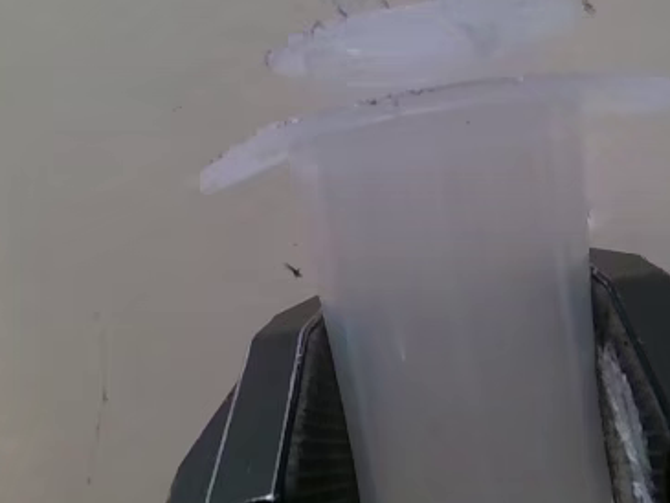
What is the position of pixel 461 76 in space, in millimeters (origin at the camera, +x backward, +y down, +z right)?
(-75, -18, 13)

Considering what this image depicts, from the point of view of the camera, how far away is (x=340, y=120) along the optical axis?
0.243 ft

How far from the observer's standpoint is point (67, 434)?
134 millimetres

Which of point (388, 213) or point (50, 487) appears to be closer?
point (388, 213)

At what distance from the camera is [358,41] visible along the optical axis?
0.248 feet

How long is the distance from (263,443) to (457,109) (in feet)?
0.122

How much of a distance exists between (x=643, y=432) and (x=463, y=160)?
31mm

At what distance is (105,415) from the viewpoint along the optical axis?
0.131m

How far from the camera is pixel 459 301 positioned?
0.245 ft

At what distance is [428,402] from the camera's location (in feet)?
0.252

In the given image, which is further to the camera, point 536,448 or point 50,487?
point 50,487

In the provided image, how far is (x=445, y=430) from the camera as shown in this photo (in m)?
0.077

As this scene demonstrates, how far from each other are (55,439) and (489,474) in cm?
8.9

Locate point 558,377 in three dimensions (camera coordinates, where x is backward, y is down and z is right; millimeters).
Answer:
(-76, 14, 24)

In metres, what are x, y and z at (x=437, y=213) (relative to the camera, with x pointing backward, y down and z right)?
(-0.074, -0.004, 0.011)

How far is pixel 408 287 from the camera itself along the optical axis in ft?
0.247

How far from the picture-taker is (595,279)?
7.7 centimetres

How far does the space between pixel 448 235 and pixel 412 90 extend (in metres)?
0.015

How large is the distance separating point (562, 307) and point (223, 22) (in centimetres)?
7.9

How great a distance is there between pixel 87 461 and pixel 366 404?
7.4 centimetres

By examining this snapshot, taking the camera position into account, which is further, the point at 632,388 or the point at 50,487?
the point at 50,487
